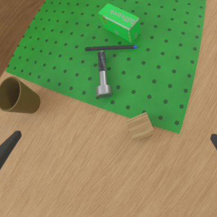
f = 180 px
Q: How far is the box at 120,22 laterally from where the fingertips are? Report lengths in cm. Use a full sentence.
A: The left/right displacement of the box at 120,22 relative to the tool tip is 0.6cm to the right.
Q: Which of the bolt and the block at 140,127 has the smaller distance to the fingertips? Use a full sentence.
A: Between the bolt and the block at 140,127, the closer to the fingers is the block.
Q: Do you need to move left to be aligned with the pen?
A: yes
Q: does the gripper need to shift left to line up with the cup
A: yes
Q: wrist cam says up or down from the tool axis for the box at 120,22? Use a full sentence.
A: To aim directly at the box at 120,22, the end effector must shift, in its own camera frame, up.
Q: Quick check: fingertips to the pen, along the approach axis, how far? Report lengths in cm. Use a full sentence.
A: The gripper's remaining advance to be level with the pen is 28.4cm.
